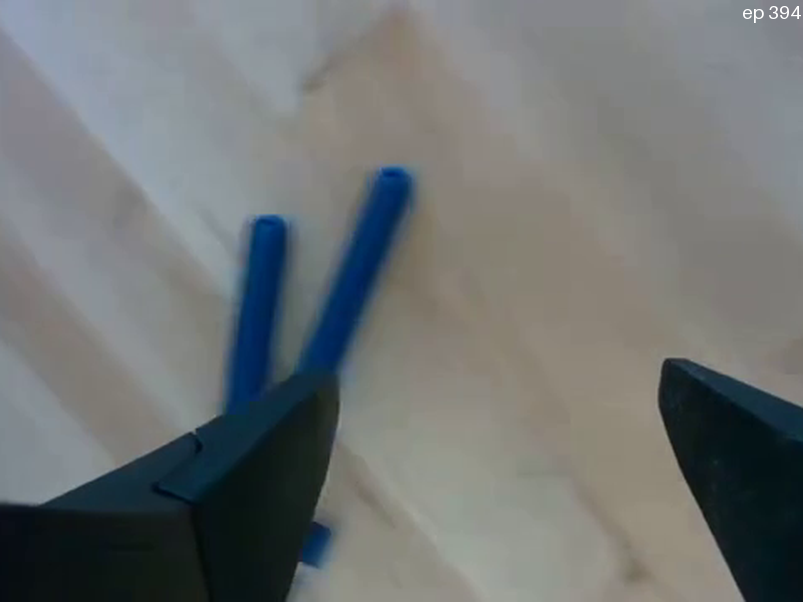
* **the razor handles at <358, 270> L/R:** left
